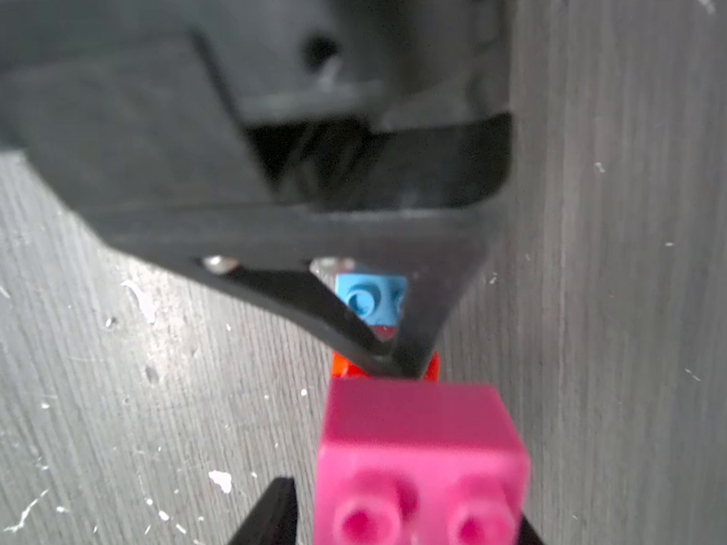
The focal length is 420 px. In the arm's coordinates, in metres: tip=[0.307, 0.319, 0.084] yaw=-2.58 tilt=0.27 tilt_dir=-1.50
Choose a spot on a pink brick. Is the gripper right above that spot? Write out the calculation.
Pink brick: at (425, 465)
Going straight down, the gripper lands at: (382, 357)
Error right in the picture ≈ -0.001 m
Error up in the picture ≈ 0.028 m, after correcting for the viewing angle (in raw pixels, the point is below the landing spot)
Picture right, in the arm's axes = (cos(yaw), sin(yaw)) = (cos(-2.58), sin(-2.58)) = (-0.846, -0.533)
Picture up, in the arm's axes = (-sin(yaw), cos(yaw)) = (0.533, -0.846)
Move = error right × picture right + error up × picture up = -0.001 × (-0.846, -0.533) + 0.028 × (0.533, -0.846) = (0.016, -0.023) m
Target = tip + move = (0.307, 0.319) + (0.016, -0.023) = (0.323, 0.296) m
Distance to move = √(0.016² + (-0.023)²) = 0.028 m
Lined up (within 0.02 m)? 0.028 ≥ 0.02, so no
